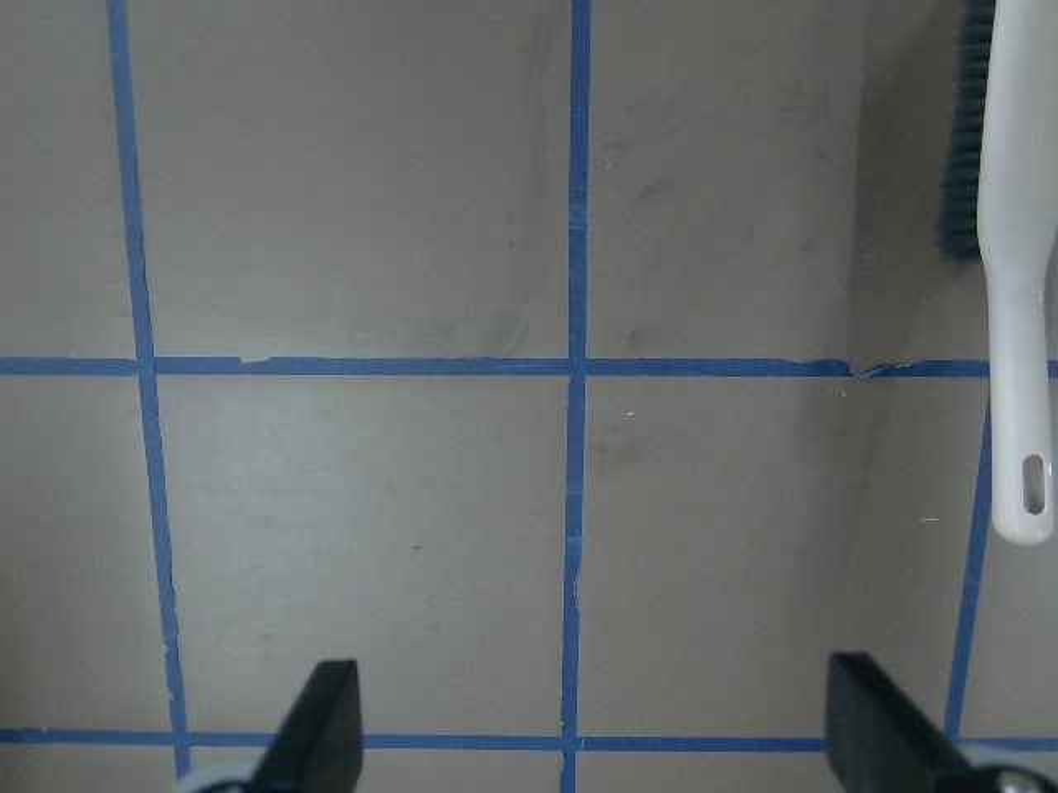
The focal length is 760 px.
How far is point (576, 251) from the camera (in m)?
0.419
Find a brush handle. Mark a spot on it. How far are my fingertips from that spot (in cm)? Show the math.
Where the fingertips would meet: at (590, 678), depth ≈ 16.0 cm
Brush handle: at (1022, 491), depth ≈ 35.6 cm
Forward = object depth − fingertip depth = 35.6 − 16.0 = 19.6 cm
Right of the fingertips ≈ 21.5 cm
Down from the fingertips ≈ -1.3 cm
Total distance = √(forward² + right² + down²) = √(19.6² + 21.5² + (-1.3)²) = 29.1 cm
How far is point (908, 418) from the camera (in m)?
0.436
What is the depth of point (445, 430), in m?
0.441
